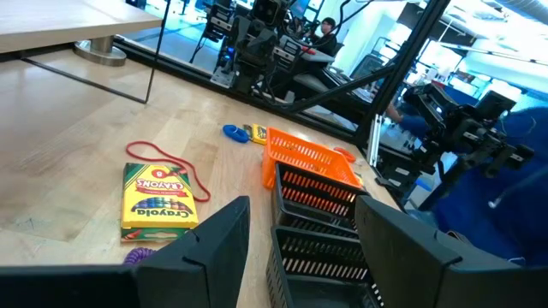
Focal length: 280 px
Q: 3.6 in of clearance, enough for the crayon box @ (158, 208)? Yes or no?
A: yes
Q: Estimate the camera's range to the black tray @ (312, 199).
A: 41.3 cm
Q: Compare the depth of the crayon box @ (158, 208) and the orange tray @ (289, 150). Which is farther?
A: the orange tray
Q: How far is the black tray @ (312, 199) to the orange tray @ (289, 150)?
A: 12.0 cm
